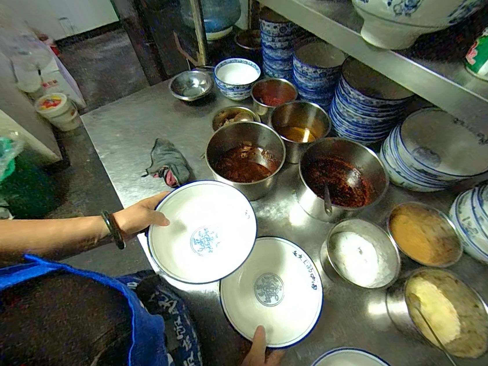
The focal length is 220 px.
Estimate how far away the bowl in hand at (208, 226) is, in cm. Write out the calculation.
Opposite edges: (147, 233), (257, 232)
Actual size ≈ 22.9 cm
Apparent size = √((257 - 147)² + (233 - 232)²) = 110 px
Depth = focal length · actual size / apparent size = 220 · 22.9 / 110 = 45.8 cm
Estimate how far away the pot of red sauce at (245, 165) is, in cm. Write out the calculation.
Opposite edges: (210, 138), (276, 179)
Actual size ≈ 23.1 cm
Apparent size = √((276 - 210)² + (179 - 138)²) = 78 px
Depth = focal length · actual size / apparent size = 220 · 23.1 / 78 = 65.2 cm
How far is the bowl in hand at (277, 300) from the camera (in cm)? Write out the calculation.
Opposite edges: (271, 236), (271, 348)
Actual size ≈ 23.5 cm
Apparent size = 348 - 236 = 112 px
Depth = focal length · actual size / apparent size = 220 · 23.5 / 112 = 46.2 cm
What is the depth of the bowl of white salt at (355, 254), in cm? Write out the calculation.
Opposite edges: (320, 253), (399, 253)
Actual size ≈ 18.6 cm
Apparent size = 399 - 320 = 79 px
Depth = focal length · actual size / apparent size = 220 · 18.6 / 79 = 51.8 cm
